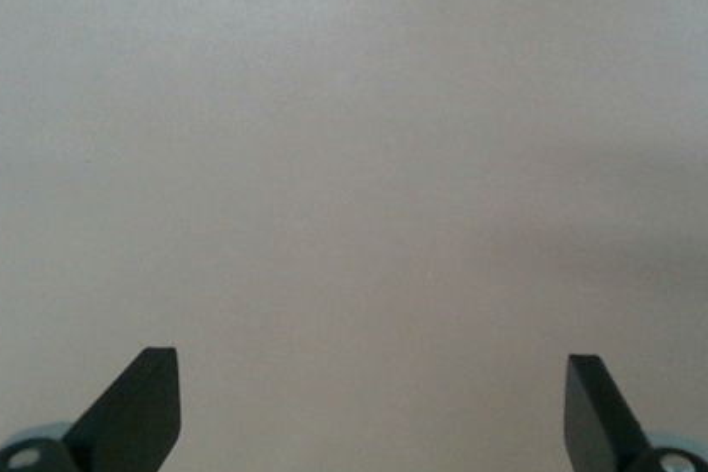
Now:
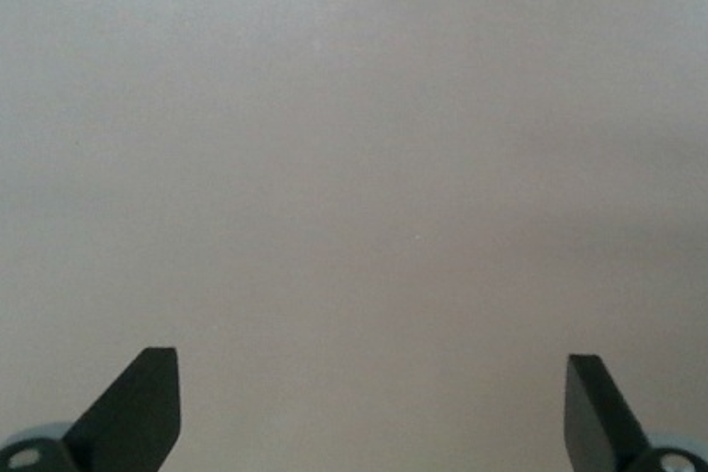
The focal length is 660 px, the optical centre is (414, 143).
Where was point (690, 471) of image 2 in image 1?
on the gripper
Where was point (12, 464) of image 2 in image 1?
on the gripper
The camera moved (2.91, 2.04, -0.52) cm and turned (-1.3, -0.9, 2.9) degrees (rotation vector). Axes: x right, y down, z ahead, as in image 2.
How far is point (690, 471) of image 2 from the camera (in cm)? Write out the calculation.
Same point in image 1: it moves with the camera, so can't triangulate
Depth by eye: about 10.3 cm
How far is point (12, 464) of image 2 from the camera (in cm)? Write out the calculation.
Same point in image 1: it moves with the camera, so can't triangulate
Depth by eye: about 10.2 cm
